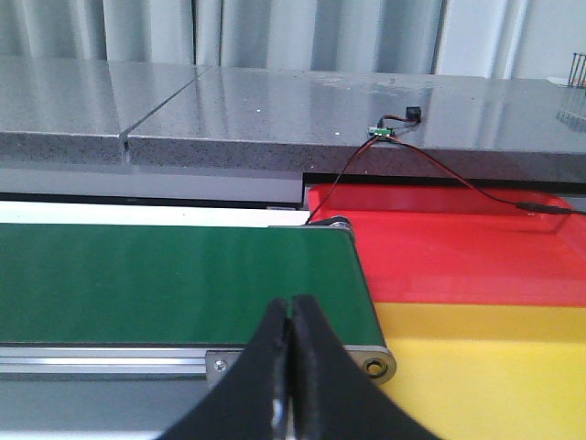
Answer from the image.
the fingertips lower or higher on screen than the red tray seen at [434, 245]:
lower
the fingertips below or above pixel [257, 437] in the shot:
above
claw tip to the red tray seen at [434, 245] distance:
17.2 in
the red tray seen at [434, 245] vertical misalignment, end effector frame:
5.9 in down
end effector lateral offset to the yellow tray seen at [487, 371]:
5.8 in right
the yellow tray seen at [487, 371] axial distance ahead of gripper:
7.3 in
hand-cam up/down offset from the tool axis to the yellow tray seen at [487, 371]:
6.6 in down
